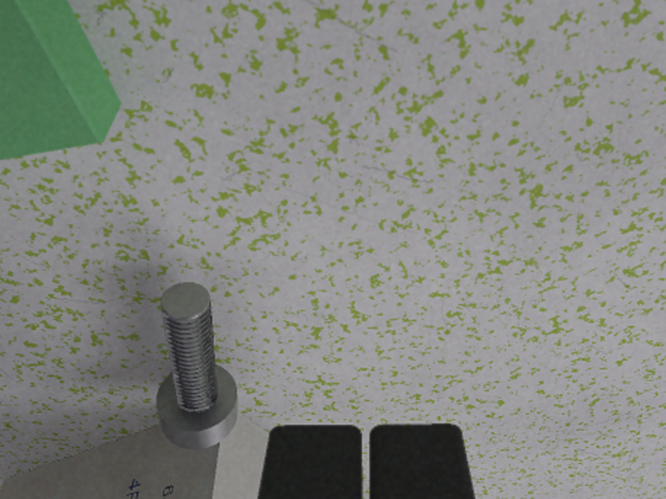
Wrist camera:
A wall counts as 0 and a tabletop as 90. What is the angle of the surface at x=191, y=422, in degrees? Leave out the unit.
0
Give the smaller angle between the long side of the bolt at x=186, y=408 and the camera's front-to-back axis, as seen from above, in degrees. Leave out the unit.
6
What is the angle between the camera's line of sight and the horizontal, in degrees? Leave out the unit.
45
